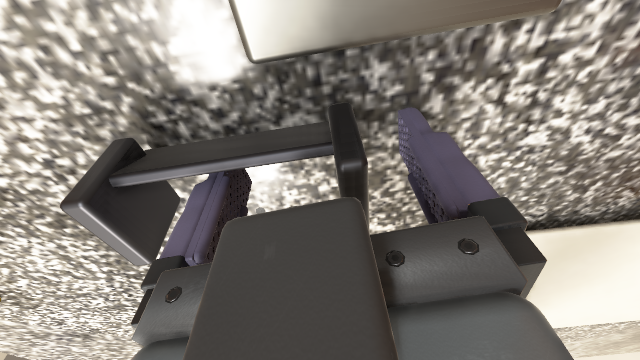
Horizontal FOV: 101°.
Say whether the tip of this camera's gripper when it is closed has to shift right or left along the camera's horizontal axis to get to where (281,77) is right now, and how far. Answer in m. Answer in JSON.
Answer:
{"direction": "left", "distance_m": 0.018}

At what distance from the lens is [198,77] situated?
0.431 ft

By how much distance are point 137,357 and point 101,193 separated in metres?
0.077

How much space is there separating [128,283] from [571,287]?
1.619 feet

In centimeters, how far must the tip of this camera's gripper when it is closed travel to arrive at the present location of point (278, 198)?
5.8

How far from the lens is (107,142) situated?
15.4 cm

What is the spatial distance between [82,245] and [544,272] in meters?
0.440

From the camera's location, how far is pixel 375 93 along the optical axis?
0.142 m

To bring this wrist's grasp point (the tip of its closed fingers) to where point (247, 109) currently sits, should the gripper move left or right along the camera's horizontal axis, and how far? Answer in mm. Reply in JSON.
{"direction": "left", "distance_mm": 39}

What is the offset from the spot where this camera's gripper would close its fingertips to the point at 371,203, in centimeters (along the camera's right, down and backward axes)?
(4.1, 3.6, -4.9)

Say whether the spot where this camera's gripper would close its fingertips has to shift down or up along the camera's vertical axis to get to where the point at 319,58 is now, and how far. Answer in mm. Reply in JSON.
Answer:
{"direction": "up", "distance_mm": 40}

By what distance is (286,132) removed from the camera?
138mm

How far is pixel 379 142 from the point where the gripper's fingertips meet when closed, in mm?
39

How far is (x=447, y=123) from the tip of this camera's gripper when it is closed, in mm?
78

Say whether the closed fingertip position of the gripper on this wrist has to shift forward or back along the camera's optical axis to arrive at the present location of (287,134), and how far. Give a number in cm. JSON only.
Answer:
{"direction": "back", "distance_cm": 2.4}

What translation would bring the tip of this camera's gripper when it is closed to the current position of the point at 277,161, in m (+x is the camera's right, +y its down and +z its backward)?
(-0.017, 0.010, 0.045)

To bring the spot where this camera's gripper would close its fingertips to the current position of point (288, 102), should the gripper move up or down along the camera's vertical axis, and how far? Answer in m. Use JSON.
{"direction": "up", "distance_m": 0.023}

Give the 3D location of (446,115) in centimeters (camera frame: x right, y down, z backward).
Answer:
(7.3, -3.7, -15.4)

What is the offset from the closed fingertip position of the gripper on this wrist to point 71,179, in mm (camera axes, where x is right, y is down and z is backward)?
(-160, 18, -15)

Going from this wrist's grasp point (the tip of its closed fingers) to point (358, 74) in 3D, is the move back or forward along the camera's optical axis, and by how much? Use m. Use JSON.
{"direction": "back", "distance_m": 0.023}
